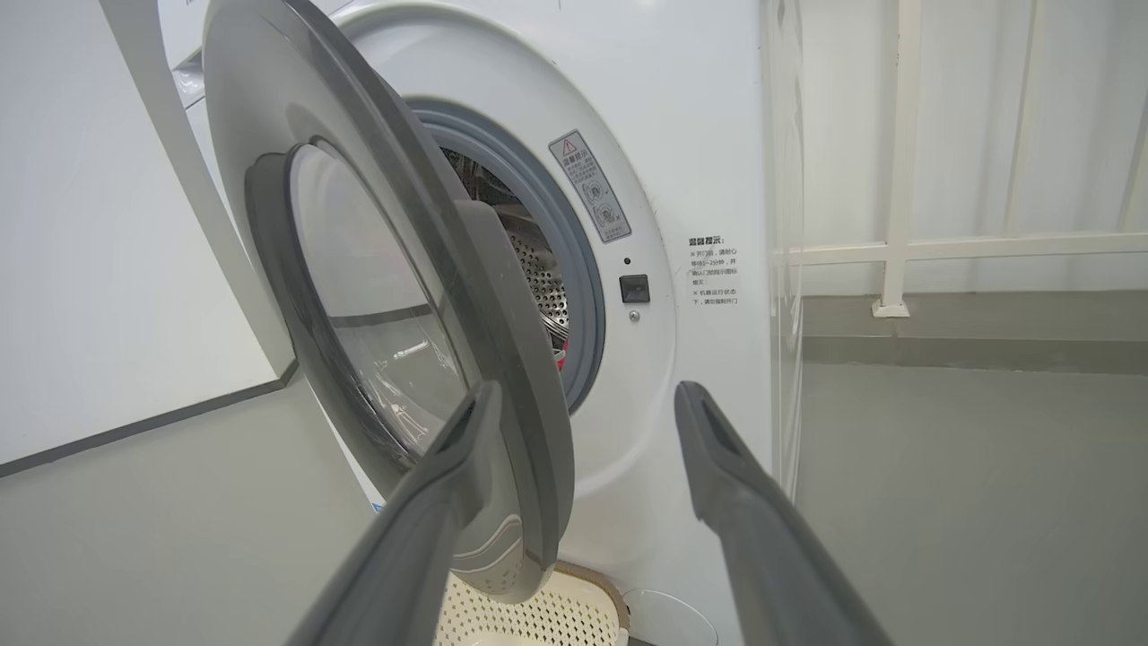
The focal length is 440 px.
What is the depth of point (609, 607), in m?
0.428
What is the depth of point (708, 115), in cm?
24.4
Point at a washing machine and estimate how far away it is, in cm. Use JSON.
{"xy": [491, 160], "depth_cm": 33.8}
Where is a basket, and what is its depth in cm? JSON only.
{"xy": [576, 615], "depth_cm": 47.2}
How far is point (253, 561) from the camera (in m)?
0.740
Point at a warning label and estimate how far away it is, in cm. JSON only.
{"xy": [571, 151], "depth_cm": 30.9}
